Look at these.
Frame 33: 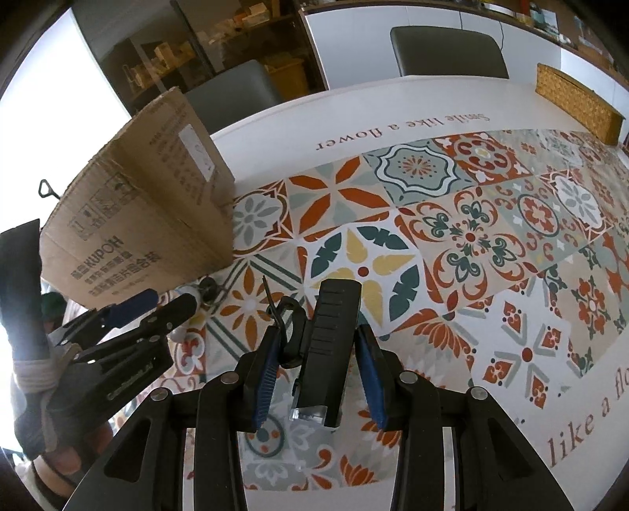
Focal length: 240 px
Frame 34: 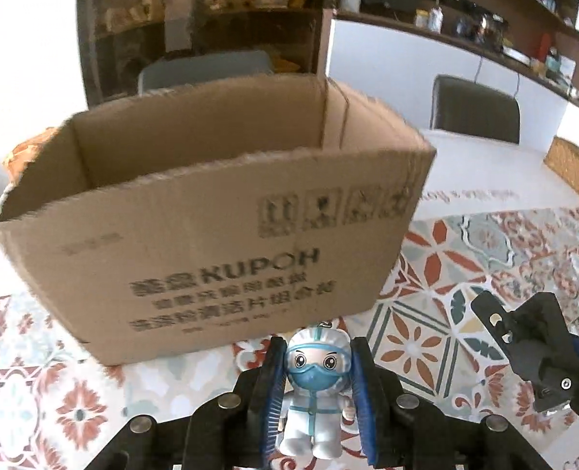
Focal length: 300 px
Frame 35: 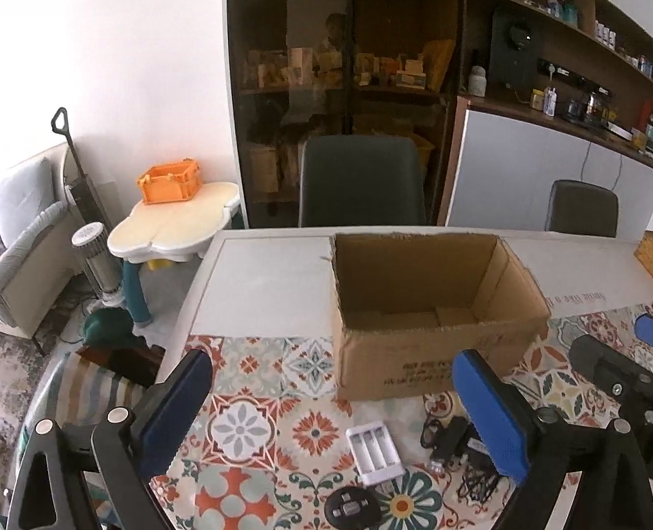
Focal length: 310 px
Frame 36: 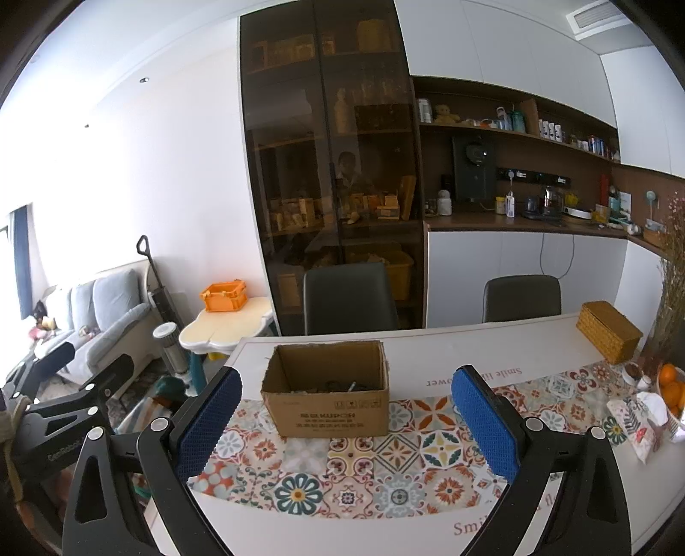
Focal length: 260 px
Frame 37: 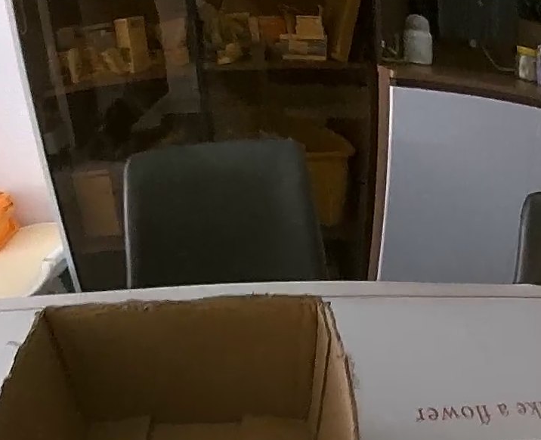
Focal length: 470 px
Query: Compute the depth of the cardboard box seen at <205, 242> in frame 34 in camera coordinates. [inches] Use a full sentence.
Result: In camera coordinates, the cardboard box seen at <205, 242> in frame 34 has a depth of 5.3 inches.
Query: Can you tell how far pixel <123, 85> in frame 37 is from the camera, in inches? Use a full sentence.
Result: The distance from the camera to pixel <123, 85> in frame 37 is 44.1 inches.
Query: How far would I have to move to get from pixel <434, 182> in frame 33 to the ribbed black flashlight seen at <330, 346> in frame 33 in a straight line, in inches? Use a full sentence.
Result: Measured point to point, pixel <434, 182> in frame 33 and the ribbed black flashlight seen at <330, 346> in frame 33 are 7.3 inches apart.
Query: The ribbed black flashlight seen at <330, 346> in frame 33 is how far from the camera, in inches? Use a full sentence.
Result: Seen from the camera, the ribbed black flashlight seen at <330, 346> in frame 33 lies at a depth of 4.0 inches.
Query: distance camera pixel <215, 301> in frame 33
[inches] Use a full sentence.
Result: The distance between the lens and pixel <215, 301> in frame 33 is 7.7 inches.
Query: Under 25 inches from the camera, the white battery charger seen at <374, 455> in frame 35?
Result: Yes
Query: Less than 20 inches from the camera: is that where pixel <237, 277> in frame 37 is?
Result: No
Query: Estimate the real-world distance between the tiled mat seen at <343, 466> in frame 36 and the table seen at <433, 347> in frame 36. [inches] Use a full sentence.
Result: In the real scene, the tiled mat seen at <343, 466> in frame 36 and the table seen at <433, 347> in frame 36 are separated by 17.5 inches, point to point.
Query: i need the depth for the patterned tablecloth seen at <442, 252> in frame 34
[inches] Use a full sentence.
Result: From the lens, the patterned tablecloth seen at <442, 252> in frame 34 is about 11.6 inches away.
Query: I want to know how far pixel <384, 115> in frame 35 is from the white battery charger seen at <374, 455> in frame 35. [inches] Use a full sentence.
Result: Measured in 3D, the distance from pixel <384, 115> in frame 35 to the white battery charger seen at <374, 455> in frame 35 is 45.2 inches.
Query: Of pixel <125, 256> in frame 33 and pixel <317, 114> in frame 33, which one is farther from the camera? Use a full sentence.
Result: Of pixel <317, 114> in frame 33 and pixel <125, 256> in frame 33, the more remote from the camera is pixel <317, 114> in frame 33.
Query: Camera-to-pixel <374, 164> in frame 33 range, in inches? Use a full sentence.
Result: Pixel <374, 164> in frame 33 sits 9.3 inches from the camera.
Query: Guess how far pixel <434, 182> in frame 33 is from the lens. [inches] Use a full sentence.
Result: From the lens, pixel <434, 182> in frame 33 is about 7.9 inches away.
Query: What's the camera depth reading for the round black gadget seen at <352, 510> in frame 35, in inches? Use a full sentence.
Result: Seen from the camera, the round black gadget seen at <352, 510> in frame 35 lies at a depth of 8.9 inches.
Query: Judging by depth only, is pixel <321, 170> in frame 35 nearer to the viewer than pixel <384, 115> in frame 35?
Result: Yes
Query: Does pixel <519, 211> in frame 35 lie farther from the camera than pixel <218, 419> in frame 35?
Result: Yes
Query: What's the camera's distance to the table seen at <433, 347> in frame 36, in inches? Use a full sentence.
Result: Measured from the camera, the table seen at <433, 347> in frame 36 is 29.2 inches away.
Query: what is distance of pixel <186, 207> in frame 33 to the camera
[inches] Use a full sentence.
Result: From the lens, pixel <186, 207> in frame 33 is about 6.1 inches away.
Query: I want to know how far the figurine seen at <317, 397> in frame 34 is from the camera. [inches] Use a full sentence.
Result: The depth of the figurine seen at <317, 397> in frame 34 is 3.8 inches.
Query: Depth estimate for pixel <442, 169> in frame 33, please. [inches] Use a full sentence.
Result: Along the camera's viewing axis, pixel <442, 169> in frame 33 is 8.2 inches out.
